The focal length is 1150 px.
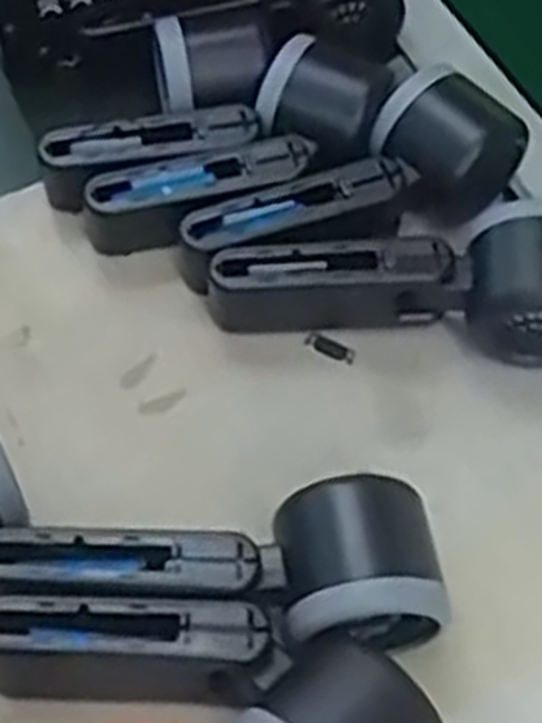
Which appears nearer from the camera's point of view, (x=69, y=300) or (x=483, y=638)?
(x=483, y=638)

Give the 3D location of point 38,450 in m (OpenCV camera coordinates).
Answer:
(-0.098, 0.038, 0.480)

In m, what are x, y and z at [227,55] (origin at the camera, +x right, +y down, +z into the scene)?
(-0.021, -0.148, 0.547)

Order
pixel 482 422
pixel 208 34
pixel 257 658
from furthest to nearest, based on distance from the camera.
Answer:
1. pixel 208 34
2. pixel 482 422
3. pixel 257 658

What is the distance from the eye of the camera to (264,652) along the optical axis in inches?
15.89

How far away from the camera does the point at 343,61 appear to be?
54.1 centimetres

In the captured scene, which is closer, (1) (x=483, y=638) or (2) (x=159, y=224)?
(1) (x=483, y=638)

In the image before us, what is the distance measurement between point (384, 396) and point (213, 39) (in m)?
0.192

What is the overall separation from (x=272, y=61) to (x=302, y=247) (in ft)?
0.335

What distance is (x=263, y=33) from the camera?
0.552 m

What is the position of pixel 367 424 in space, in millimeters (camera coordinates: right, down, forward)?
(41, 27, 498)

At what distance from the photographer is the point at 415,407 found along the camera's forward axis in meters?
0.505

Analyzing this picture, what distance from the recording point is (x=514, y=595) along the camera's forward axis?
1.503 ft

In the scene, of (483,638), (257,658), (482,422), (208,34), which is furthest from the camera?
(208,34)

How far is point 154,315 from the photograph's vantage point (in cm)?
52.6

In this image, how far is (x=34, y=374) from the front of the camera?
1.657ft

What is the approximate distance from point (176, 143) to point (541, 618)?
0.851 feet

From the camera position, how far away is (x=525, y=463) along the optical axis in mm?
487

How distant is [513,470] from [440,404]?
4.3 cm

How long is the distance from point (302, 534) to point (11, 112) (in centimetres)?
31.5

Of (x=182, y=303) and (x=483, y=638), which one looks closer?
(x=483, y=638)

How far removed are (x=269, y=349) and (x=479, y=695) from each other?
170 mm

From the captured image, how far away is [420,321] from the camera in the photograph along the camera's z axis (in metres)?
0.521
